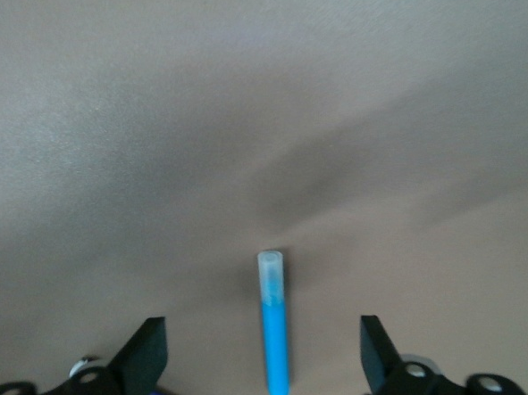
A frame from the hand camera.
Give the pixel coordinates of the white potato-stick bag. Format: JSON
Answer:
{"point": null}
Find the blue marker and give the pixel. Format: JSON
Answer:
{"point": [274, 334]}
